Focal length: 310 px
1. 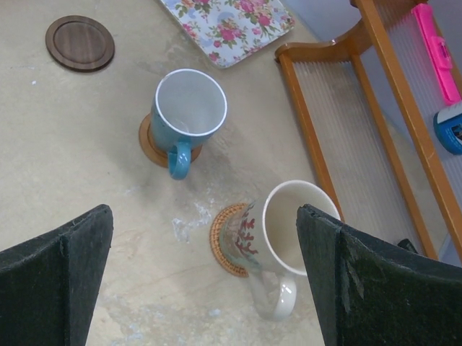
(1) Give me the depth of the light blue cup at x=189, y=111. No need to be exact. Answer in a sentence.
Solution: The depth is 39 cm.
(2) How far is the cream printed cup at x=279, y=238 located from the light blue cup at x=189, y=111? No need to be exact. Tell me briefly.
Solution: About 19 cm.
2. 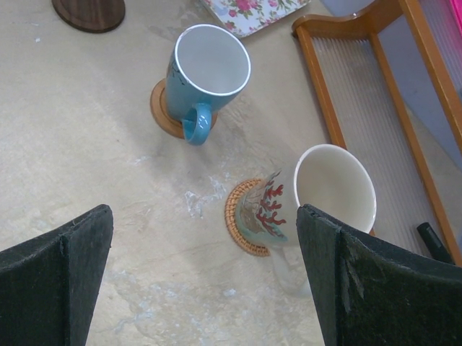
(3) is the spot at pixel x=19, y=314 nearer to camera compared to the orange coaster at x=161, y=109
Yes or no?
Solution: Yes.
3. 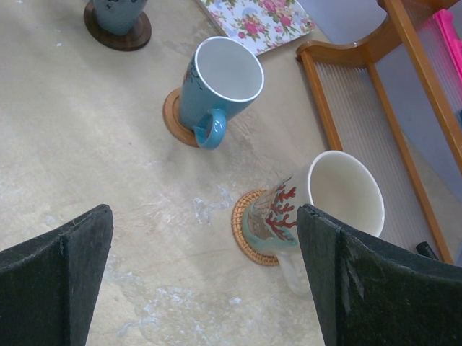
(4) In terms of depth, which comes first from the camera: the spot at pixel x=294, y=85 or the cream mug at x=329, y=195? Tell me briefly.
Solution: Should be the cream mug at x=329, y=195.
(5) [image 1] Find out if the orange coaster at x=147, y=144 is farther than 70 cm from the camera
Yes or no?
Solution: No.
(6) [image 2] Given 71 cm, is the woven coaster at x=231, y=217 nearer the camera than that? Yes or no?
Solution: Yes.
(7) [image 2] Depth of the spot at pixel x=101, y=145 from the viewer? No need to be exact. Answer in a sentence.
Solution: It's roughly 35 cm from the lens.
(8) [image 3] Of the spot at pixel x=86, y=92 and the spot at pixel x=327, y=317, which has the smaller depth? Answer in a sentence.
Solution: The spot at pixel x=327, y=317 is closer.
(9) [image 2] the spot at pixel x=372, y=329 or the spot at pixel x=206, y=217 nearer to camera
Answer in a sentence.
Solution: The spot at pixel x=372, y=329 is closer.
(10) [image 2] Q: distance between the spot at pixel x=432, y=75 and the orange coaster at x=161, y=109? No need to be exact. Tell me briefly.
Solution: Approximately 33 cm.
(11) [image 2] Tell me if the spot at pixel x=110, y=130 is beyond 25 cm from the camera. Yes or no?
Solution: Yes.
